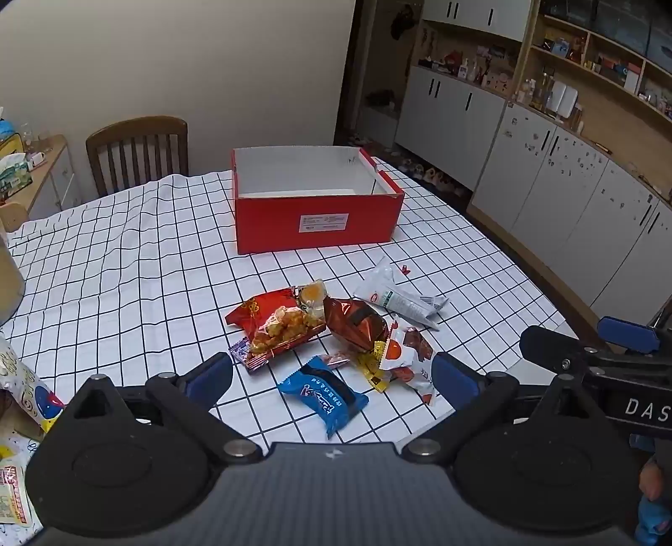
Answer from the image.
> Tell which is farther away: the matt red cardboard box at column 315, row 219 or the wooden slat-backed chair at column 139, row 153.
the wooden slat-backed chair
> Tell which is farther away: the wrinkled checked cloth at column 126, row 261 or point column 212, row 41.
point column 212, row 41
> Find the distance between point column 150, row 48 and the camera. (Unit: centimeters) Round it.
around 78 centimeters
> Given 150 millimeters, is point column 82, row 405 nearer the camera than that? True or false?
true
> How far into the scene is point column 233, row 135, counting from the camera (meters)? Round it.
around 1.25 meters
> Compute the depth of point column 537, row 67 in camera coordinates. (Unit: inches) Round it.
around 58 inches
